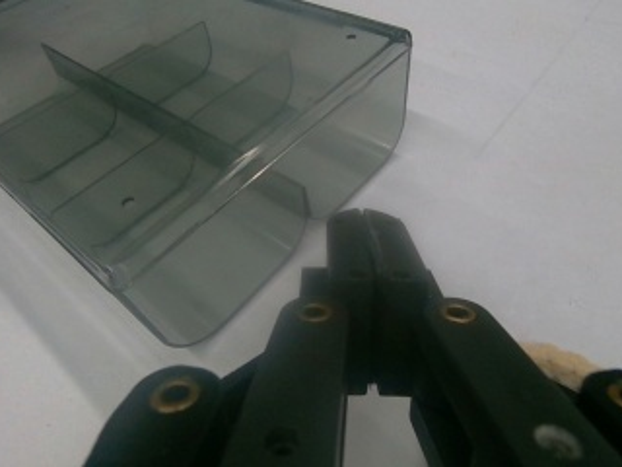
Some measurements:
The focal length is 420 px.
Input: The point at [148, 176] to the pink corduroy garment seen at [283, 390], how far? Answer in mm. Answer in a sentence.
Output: I can't see the pink corduroy garment here.
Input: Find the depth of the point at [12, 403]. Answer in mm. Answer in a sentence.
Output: I'd estimate 128 millimeters.
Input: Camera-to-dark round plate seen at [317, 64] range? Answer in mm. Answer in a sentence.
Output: I can't tell, because I don't see any dark round plate.
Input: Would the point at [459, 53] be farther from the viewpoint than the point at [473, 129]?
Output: Yes
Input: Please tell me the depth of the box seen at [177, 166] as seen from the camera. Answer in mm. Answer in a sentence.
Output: It's roughly 185 millimeters from the lens.
